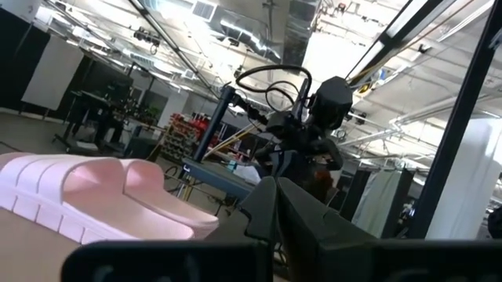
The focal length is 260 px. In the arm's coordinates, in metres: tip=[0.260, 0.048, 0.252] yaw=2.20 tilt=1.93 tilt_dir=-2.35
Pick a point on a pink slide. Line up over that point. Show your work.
Pink slide: pixel (143, 189)
Spot straight below the gripper: below the picture
Gap right in the picture ≈ -0.140 m
Gap up in the picture ≈ 0.244 m
Picture right, in the arm's axes = (cos(yaw), sin(yaw)) = (cos(2.20), sin(2.20)) = (-0.589, 0.808)
Picture up, in the arm's axes = (-sin(yaw), cos(yaw)) = (-0.808, -0.589)
Move = gap right * picture right + gap up * picture up = -0.140 * (-0.589, 0.808) + 0.244 * (-0.808, -0.589) = (-0.115, -0.257) m
Target = tip + move = (0.260, 0.048) + (-0.115, -0.257) = (0.145, -0.209) m
Length of the move = sqrt((-0.115)^2 + (-0.257)^2) = 0.282 m
Lined up before the move (within 0.02 m)? 0.282 >= 0.02, so no
